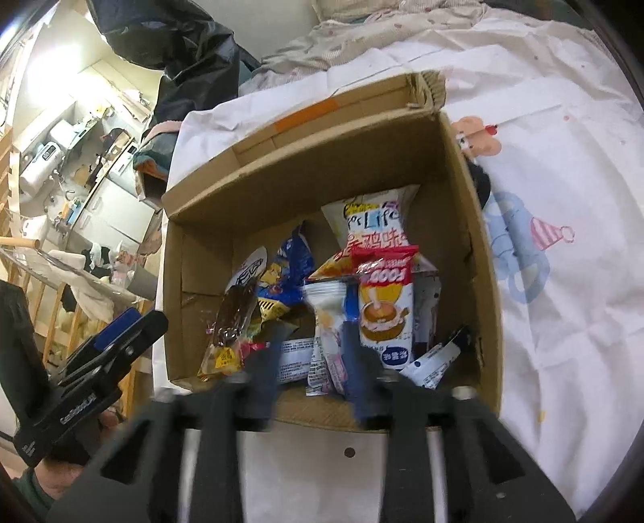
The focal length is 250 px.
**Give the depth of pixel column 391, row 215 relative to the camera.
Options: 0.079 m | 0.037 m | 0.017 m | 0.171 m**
0.171 m

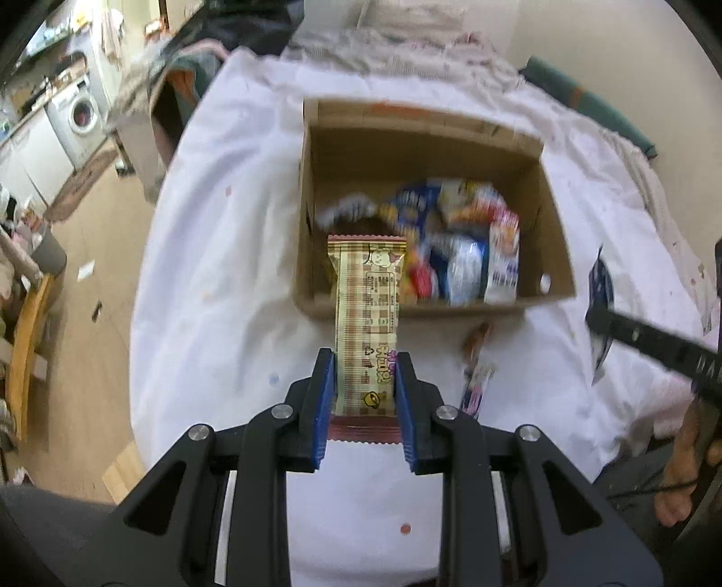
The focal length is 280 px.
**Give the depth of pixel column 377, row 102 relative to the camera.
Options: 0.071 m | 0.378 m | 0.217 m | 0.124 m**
0.378 m

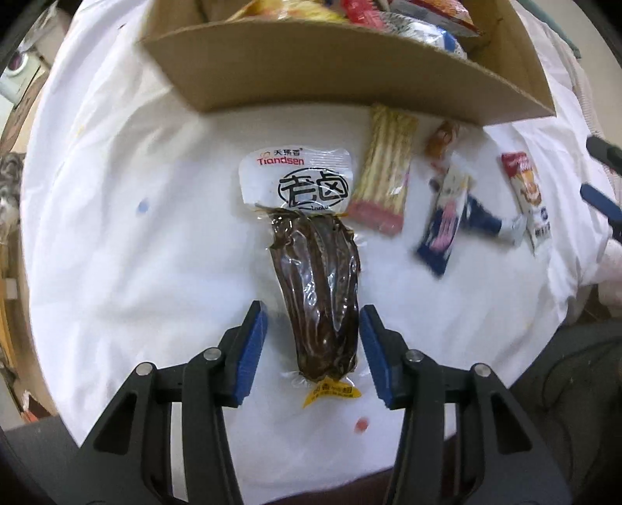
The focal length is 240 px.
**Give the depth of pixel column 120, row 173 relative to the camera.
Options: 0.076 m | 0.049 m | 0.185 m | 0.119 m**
0.119 m

